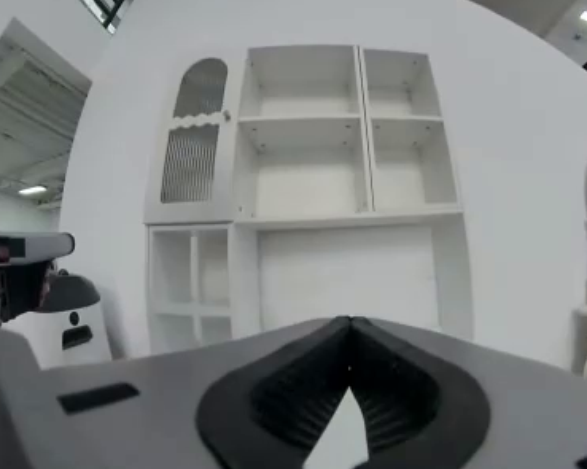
Distance of pixel (158, 91) from the lens? Measure in centimeters. Answer: Approximately 115.5 cm.
Identify the one closer to the camera: pixel (382, 99) or pixel (217, 21). Answer: I'd say pixel (382, 99).
How far from the camera would you say pixel (167, 19) is? Measure in centimeters. Answer: 124.1 cm, roughly.
What's the camera's distance to pixel (342, 261)? Measure in centimeters. Answer: Around 91.0 cm.
What's the as-the-crow-flies distance from pixel (484, 142) to pixel (342, 261)? Measure in centimeters. Answer: About 82.7 cm apart.
how far away is pixel (403, 110) from the camera in this shot
Measure in centimeters. Answer: The depth is 88.6 cm.
